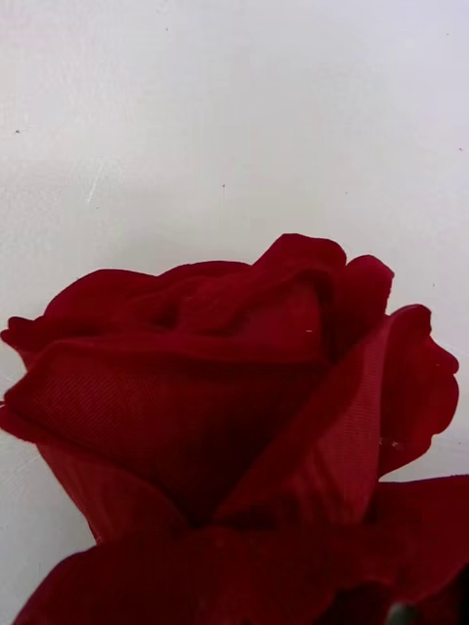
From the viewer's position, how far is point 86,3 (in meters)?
0.123

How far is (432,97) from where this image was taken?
152 millimetres

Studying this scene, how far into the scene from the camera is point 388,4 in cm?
15.1

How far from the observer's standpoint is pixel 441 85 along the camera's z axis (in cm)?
15.3

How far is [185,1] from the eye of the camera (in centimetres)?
13.1

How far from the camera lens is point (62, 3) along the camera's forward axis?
12.1 cm

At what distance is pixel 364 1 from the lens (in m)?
0.149

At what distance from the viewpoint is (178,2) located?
13.1 centimetres
